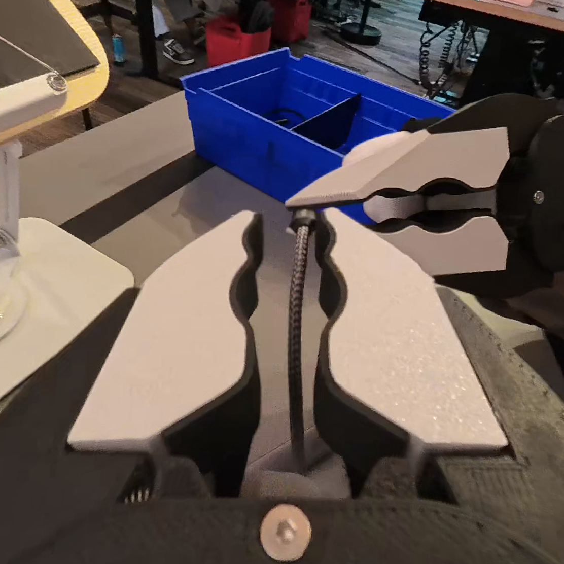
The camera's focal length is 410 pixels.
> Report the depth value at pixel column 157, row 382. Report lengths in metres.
0.074
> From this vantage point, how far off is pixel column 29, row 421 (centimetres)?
6.8
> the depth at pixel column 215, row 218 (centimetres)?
46.1
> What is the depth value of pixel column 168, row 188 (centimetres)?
49.1
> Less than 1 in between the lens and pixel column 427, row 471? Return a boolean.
false
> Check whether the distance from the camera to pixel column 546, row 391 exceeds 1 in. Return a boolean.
true
